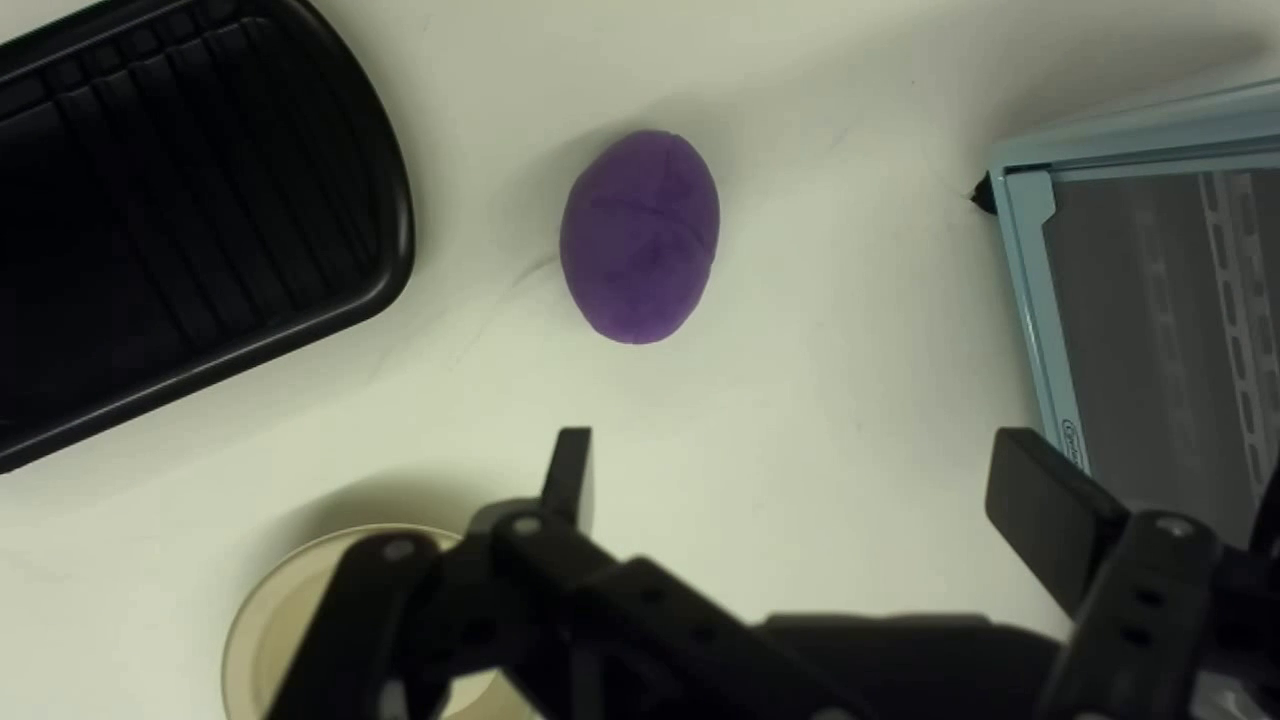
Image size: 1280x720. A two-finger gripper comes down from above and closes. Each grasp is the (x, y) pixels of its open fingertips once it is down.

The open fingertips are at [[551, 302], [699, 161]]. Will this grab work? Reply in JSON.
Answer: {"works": true}

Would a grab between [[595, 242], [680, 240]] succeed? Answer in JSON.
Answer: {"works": false, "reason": "too_narrow"}

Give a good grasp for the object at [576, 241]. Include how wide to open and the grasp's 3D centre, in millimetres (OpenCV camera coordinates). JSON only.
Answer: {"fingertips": [[542, 290], [718, 198]], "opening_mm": 86, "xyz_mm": [-6, -51, 316]}

